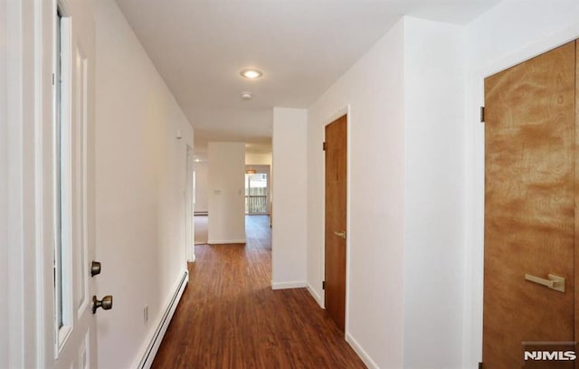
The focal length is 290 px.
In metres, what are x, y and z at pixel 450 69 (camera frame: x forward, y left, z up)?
(1.81, -1.02, 0.73)

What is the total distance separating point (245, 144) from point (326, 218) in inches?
161

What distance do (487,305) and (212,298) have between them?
2.78 meters

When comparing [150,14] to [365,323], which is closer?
[150,14]

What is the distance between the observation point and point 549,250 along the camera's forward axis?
1.34 meters

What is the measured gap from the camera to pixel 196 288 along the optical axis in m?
3.72

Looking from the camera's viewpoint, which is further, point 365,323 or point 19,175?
point 365,323

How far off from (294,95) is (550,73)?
2265 mm

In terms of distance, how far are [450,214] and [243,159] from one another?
17.4ft

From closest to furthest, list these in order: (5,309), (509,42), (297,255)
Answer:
(5,309), (509,42), (297,255)

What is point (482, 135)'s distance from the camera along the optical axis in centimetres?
170

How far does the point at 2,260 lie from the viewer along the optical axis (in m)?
0.51

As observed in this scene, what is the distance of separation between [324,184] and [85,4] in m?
2.52

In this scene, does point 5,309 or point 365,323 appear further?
point 365,323

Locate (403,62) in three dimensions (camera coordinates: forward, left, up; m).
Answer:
(1.75, -0.70, 0.75)

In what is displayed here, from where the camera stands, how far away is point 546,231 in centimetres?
135

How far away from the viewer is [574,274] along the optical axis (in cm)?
125

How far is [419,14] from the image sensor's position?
171 cm

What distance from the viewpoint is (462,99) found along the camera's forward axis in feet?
5.97

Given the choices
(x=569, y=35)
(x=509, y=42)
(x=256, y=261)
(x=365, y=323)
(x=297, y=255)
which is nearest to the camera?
(x=569, y=35)

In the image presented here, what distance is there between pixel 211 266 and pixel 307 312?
224 cm

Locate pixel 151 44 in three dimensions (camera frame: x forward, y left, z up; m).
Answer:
(2.03, 0.98, 0.99)

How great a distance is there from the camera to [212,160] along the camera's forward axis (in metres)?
6.48
